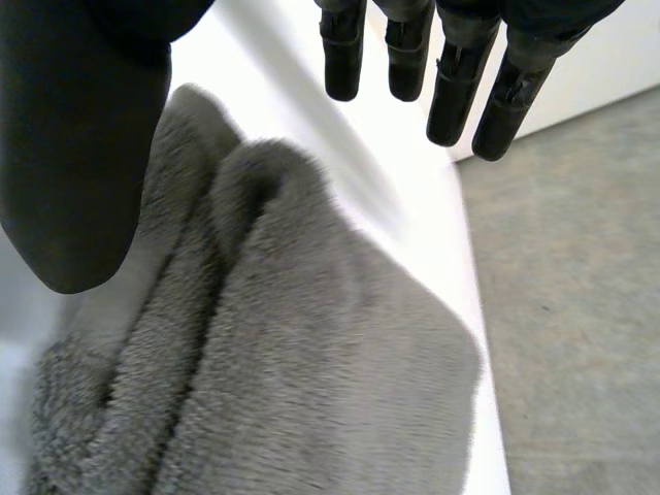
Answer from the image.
The camera is separated from the point at 594,320 by 23.7 inches.
Seen from the camera, the tabletop at pixel 428,222 lies at a depth of 22.7 inches.
Measured from the camera, the closer of the point at 617,166 and the point at 406,151 is the point at 406,151.
